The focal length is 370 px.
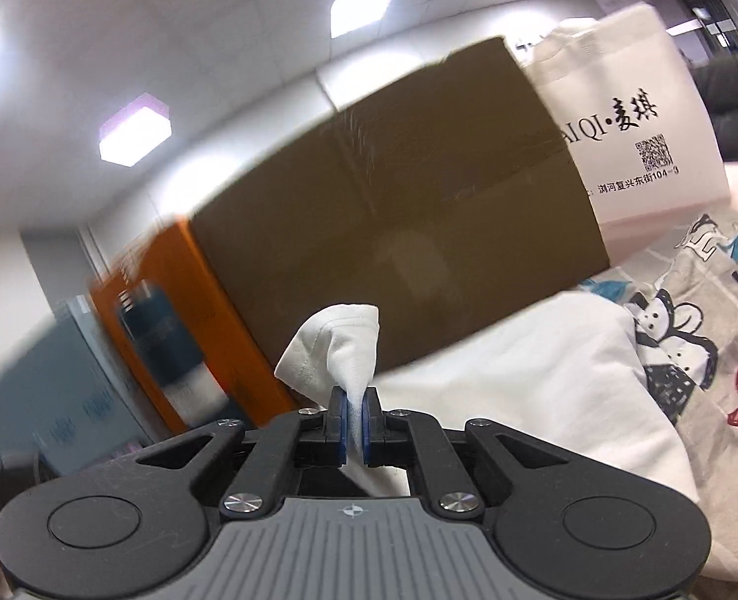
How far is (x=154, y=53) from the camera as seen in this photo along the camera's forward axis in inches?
66.82

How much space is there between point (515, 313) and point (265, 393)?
1.000 feet

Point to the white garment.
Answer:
(343,344)

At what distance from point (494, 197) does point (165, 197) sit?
405.6cm

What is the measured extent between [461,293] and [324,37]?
11.118 ft

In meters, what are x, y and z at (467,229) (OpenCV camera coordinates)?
(0.099, -0.070, 0.354)

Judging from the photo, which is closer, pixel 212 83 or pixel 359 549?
pixel 359 549

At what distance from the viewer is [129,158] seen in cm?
275.8

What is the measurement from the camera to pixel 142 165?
3.060m

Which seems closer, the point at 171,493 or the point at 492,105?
the point at 171,493

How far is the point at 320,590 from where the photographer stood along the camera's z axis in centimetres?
3.8

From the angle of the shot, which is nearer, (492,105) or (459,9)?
(492,105)

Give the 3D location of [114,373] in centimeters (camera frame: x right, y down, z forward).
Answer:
(-34.8, 9.9, 40.8)

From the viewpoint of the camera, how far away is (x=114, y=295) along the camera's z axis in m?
0.392

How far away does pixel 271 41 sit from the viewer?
2.385 metres

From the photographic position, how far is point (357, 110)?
0.333 meters

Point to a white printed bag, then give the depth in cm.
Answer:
(634, 113), 30.1 cm

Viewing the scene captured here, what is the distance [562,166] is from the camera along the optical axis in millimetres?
320

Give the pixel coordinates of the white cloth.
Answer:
(535, 375)

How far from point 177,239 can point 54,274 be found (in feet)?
12.566
